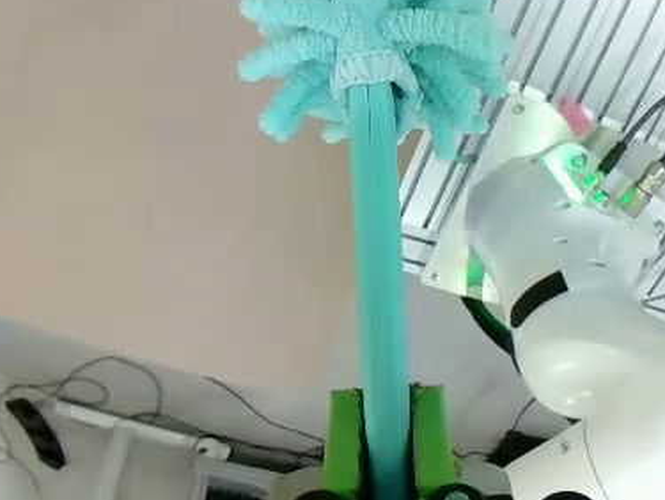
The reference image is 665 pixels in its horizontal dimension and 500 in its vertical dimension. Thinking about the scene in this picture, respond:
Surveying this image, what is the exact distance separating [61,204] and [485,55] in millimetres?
455

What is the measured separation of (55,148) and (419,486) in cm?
45.1

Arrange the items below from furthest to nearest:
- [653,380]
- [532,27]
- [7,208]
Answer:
[532,27] → [7,208] → [653,380]

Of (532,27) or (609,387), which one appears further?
(532,27)

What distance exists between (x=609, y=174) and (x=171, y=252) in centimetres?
40.9

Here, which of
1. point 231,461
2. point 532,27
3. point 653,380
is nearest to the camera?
point 653,380

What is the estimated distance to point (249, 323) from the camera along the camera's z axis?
57.5 centimetres

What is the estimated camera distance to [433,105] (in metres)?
0.144

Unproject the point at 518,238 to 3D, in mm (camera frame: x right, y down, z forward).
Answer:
(164, -10, 551)

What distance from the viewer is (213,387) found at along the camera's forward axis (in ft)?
6.214

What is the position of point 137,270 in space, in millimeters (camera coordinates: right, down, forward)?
(-169, 18, 542)

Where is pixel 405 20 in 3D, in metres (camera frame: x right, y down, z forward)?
(0.015, -0.048, 0.129)

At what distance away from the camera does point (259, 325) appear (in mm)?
575

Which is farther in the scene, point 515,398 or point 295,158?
point 515,398

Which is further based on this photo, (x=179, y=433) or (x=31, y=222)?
(x=179, y=433)

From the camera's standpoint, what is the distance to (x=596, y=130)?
59.4 centimetres

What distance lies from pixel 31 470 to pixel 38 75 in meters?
2.277

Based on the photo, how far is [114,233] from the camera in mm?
521

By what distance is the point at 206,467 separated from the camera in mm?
1954

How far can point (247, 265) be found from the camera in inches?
21.13

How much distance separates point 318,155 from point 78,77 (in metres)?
0.190

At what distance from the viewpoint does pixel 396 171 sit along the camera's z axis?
5.24 inches

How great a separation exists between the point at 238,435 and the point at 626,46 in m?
1.780
